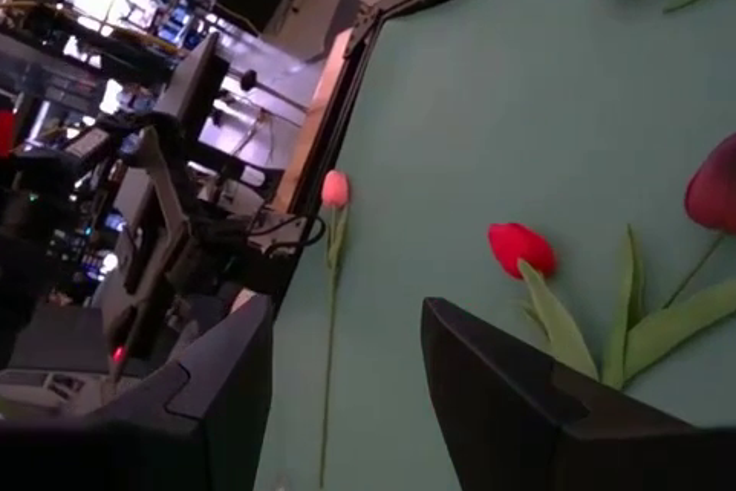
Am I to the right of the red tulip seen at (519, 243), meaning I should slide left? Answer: no
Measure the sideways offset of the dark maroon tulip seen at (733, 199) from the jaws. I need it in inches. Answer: right 7.2
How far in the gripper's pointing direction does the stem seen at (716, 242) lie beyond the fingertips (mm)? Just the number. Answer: 135
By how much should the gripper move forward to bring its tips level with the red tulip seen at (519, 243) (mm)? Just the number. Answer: 197
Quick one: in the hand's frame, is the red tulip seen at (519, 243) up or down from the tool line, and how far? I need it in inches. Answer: down 2.5
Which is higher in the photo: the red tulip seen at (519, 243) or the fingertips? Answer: the red tulip seen at (519, 243)
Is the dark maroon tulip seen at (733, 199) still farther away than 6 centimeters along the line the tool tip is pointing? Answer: yes
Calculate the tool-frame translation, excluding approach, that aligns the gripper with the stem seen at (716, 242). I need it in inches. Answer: right 7.8 and down 1.4
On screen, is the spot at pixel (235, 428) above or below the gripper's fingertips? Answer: below
